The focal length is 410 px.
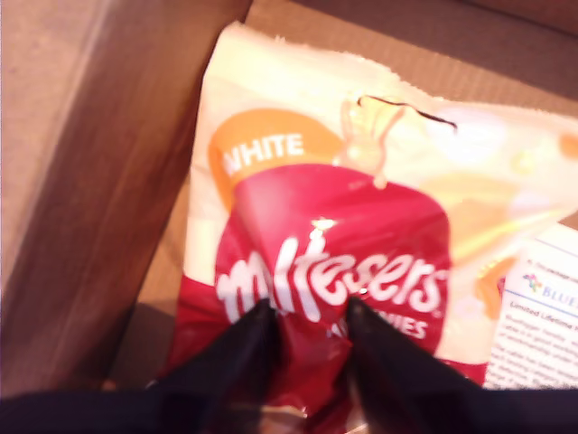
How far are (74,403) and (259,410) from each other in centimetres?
5.9

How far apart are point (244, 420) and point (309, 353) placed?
0.081ft

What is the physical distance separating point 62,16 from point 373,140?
0.077m

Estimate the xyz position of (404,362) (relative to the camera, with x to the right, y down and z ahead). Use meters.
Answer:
(0.024, 0.030, 0.089)

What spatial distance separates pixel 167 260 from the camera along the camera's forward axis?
152mm

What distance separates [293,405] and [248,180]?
0.204ft

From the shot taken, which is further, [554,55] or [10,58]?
[554,55]

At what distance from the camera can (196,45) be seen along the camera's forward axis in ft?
0.392

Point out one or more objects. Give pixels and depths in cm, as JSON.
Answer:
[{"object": "white printed sheet", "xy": [542, 316], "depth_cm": 13.2}]

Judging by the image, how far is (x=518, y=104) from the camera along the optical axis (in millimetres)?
133

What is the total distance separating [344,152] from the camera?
0.112m

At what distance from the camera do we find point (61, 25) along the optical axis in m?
0.084

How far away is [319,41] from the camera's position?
5.58 inches

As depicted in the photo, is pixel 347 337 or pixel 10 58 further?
pixel 347 337

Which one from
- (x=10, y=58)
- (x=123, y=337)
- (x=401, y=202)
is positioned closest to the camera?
(x=10, y=58)

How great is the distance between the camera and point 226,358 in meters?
0.092

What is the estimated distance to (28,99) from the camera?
8.5 centimetres

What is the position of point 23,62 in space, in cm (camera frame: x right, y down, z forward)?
(-5.7, -3.3, 8.5)
